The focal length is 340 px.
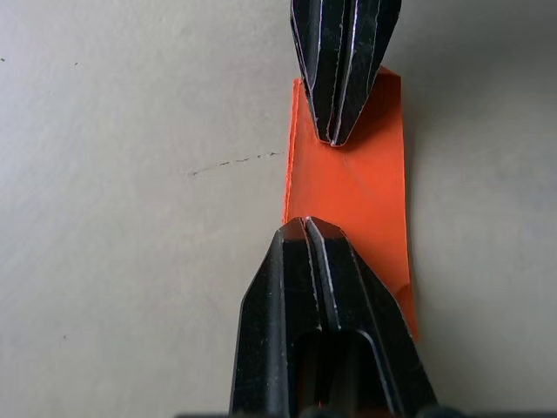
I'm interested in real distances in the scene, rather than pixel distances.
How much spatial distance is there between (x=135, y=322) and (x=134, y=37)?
4.71 inches

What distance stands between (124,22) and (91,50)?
0.02 meters

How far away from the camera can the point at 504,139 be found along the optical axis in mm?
115

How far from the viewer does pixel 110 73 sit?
0.14 metres

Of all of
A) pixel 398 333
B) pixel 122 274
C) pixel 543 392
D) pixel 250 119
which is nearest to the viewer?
pixel 398 333

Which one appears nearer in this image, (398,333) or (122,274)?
(398,333)

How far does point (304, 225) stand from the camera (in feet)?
0.32

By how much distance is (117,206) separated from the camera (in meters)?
0.12

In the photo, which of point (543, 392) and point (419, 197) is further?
point (419, 197)

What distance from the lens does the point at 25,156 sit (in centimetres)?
12.3

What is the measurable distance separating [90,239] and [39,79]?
0.256ft

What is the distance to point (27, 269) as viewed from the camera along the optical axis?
0.11 meters

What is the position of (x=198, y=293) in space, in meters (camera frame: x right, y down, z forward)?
(-0.024, 0.025, 0.101)

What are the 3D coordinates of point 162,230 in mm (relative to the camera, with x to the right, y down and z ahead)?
(-38, 7, 111)

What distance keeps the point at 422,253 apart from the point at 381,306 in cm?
4.3

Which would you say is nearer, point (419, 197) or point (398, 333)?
point (398, 333)

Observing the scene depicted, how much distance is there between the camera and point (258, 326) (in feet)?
0.20

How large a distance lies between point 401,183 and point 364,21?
0.05 meters

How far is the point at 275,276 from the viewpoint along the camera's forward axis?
0.225 feet

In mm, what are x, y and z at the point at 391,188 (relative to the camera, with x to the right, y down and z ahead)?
(36, -6, 109)

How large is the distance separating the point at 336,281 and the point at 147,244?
0.07 meters

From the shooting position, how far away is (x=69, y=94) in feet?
0.45

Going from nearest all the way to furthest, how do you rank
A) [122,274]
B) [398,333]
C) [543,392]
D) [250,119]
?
[398,333] → [543,392] → [122,274] → [250,119]
